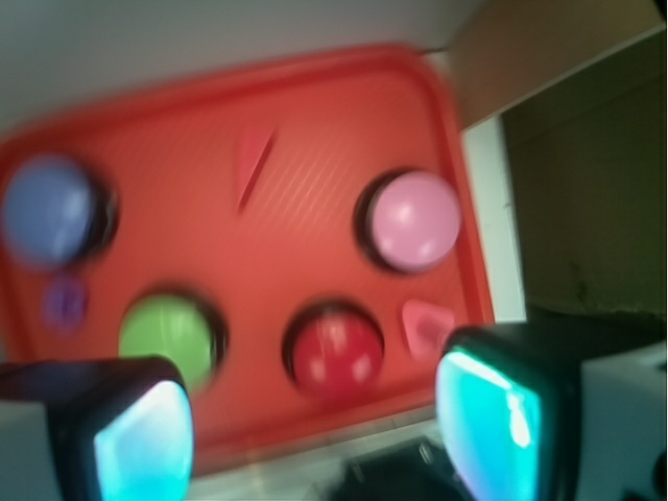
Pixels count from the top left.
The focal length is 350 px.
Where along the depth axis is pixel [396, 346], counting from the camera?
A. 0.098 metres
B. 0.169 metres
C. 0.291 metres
C. 0.291 metres
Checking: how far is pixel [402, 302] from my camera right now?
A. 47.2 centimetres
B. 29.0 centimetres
B. 29.0 centimetres
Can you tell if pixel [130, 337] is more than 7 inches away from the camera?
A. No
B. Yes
B. Yes
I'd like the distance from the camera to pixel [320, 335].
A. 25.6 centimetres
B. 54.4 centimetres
A. 25.6 centimetres
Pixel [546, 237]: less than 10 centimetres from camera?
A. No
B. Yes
A. No
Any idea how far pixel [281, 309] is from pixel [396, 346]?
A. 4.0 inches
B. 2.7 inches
A. 4.0 inches
